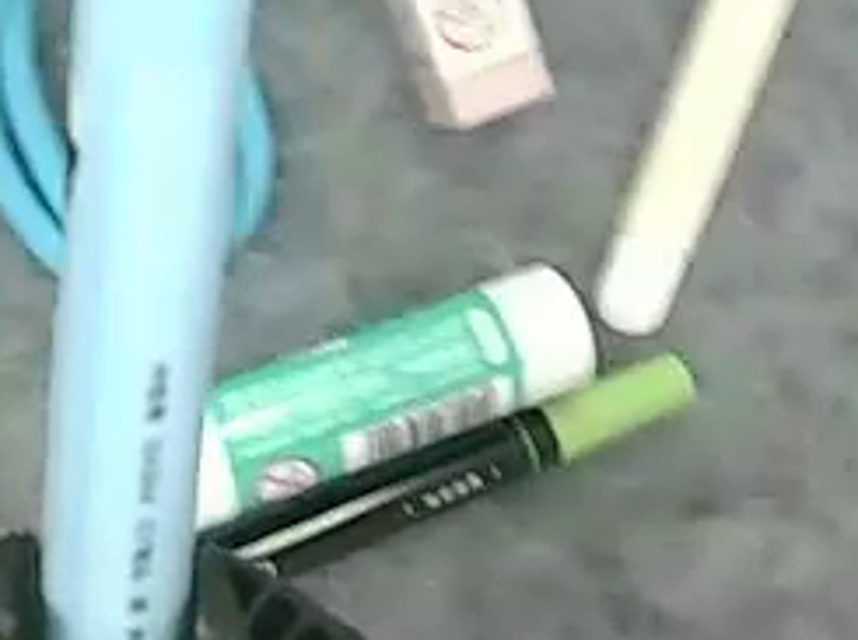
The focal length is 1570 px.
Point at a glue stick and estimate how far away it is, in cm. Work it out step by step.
Pixel: (509, 344)
Opposite edges: (361, 333), (405, 450)
Size in pixels = √((405 - 361)² + (450 - 333)²) = 125 px
Actual size ≈ 1.9 cm
Depth = focal length × actual size / size in pixels = 1570 × 1.9 / 125 = 23.9 cm
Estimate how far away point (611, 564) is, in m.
0.268
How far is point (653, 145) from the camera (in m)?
0.255
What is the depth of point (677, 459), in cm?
26.8
